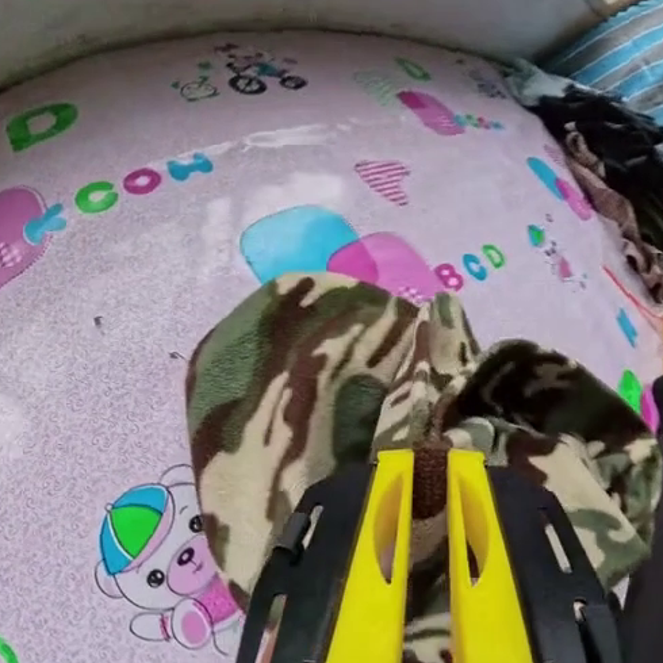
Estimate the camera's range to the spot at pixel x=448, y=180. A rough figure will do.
around 743 millimeters
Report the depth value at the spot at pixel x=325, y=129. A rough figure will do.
around 677 millimeters
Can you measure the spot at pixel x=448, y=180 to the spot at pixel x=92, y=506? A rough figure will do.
around 775 millimeters
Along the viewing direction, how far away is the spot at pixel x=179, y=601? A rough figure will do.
around 285 millimeters
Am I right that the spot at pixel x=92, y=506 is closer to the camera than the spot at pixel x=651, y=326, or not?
yes
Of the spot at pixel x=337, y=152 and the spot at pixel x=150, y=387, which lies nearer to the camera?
the spot at pixel x=150, y=387
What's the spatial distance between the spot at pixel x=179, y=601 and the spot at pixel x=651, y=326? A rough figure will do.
around 1313 millimeters
